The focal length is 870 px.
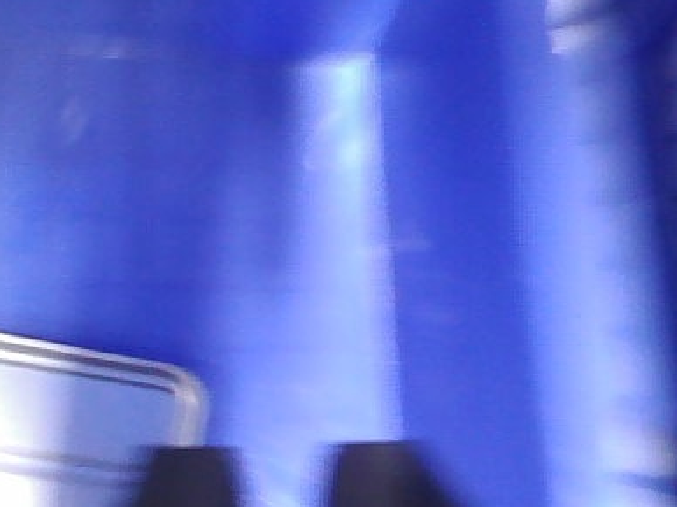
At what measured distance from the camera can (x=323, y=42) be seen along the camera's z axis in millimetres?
429

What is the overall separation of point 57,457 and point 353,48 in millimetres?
238

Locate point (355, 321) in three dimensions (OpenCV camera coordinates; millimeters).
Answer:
(7, 31, 398)

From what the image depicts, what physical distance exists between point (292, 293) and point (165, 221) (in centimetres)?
6.4

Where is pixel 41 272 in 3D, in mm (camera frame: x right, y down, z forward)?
(-130, 8, 373)

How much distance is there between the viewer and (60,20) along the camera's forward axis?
1.298ft

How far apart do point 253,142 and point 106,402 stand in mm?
133

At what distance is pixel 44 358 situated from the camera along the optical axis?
1.194 ft

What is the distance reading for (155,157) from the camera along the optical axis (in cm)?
38.9

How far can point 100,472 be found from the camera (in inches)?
13.56

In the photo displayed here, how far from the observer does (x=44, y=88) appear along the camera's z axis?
1.299 feet

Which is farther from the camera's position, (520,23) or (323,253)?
(323,253)

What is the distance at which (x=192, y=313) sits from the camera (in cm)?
36.2

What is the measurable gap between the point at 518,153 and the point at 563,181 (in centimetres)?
1.6

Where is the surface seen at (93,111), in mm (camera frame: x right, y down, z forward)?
(-115, -67, 402)

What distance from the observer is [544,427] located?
0.250 meters

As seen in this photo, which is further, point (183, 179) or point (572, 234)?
point (183, 179)

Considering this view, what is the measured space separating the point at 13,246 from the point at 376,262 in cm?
16.6

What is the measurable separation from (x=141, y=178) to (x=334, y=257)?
3.71 inches

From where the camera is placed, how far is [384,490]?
0.094 metres
